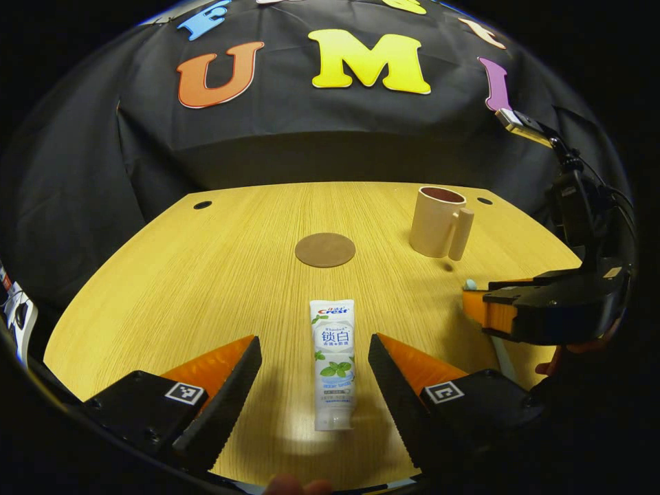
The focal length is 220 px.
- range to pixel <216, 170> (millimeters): 515
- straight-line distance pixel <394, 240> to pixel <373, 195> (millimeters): 196
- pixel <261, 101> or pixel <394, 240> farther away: pixel <261, 101>
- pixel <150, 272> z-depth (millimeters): 248
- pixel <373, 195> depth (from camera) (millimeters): 473
